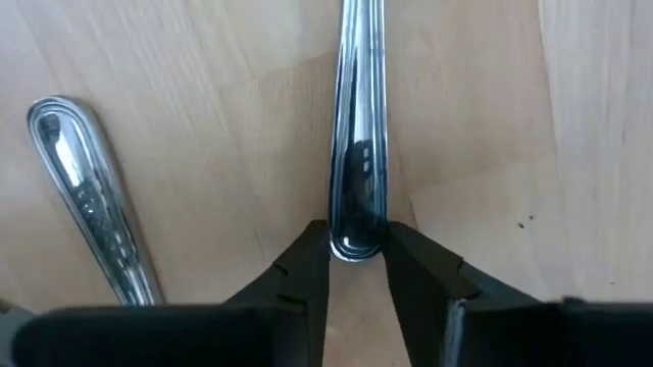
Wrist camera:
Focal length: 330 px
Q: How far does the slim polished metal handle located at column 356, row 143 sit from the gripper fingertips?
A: 3.6 centimetres.
